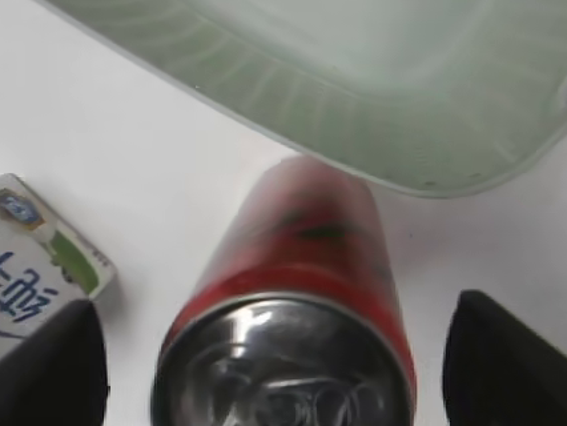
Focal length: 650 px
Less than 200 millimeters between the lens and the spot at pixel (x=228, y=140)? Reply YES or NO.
NO

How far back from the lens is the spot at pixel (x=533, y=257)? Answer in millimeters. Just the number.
267

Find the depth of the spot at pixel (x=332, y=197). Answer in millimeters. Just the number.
196

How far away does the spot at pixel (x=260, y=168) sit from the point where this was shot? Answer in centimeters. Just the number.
26.6

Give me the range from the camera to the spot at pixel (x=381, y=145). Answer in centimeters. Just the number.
20.4

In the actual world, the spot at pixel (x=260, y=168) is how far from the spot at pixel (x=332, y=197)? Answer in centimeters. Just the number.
7.6

